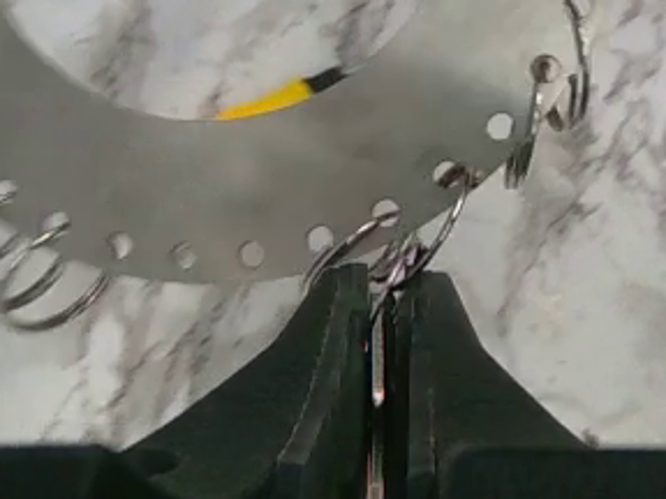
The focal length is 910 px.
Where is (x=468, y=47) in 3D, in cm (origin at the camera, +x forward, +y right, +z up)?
(15.7, 2.4, 3.6)

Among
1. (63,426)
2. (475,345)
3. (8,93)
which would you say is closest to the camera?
(475,345)

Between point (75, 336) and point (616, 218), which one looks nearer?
point (75, 336)

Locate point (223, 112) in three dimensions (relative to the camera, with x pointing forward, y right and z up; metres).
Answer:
(0.394, -0.047, 0.059)

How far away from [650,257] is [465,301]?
0.316ft

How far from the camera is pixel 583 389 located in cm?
39.3

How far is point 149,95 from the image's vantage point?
390mm

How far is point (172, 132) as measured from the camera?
0.530 ft

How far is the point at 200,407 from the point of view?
0.091 m

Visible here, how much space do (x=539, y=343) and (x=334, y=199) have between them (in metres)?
0.250

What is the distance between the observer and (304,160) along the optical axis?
0.165 m

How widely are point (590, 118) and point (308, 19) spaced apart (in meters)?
0.144

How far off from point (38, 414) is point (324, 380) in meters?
0.279

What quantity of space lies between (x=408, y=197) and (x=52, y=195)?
6.3 centimetres

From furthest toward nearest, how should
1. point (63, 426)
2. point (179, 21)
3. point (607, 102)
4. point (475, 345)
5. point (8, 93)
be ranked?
point (607, 102) > point (179, 21) > point (63, 426) > point (8, 93) > point (475, 345)

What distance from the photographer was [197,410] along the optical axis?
9.1 centimetres

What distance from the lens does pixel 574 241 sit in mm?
411

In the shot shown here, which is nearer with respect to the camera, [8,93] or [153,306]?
[8,93]

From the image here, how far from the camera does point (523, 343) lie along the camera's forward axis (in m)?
0.393

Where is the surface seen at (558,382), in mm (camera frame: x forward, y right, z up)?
(392, 98, -58)

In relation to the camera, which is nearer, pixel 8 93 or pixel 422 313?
pixel 422 313

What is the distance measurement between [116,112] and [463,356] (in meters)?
0.085

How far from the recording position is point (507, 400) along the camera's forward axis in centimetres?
9.0
